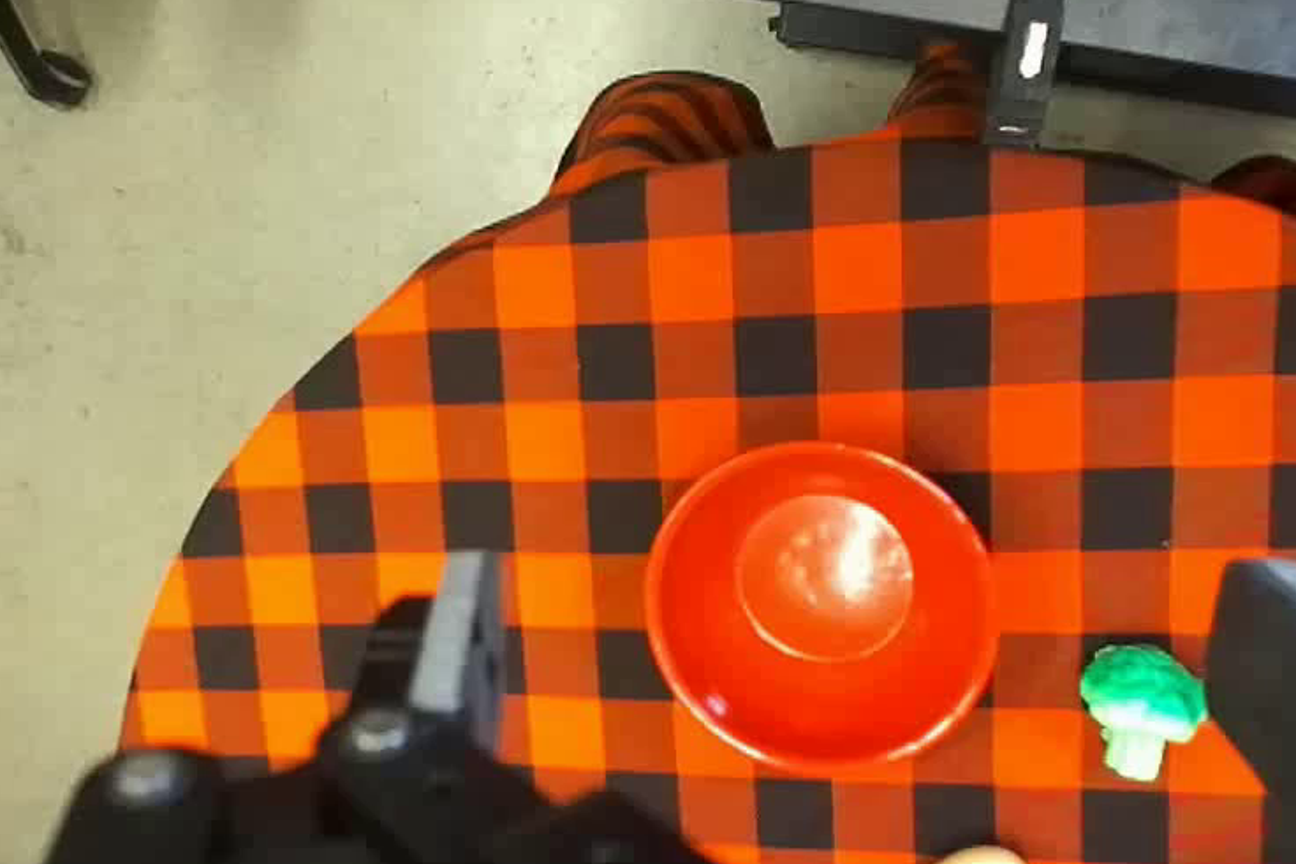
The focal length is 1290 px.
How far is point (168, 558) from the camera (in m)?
1.781
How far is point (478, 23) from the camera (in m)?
1.515
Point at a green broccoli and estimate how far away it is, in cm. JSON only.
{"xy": [1141, 688], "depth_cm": 59.0}
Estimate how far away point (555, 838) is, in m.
0.095
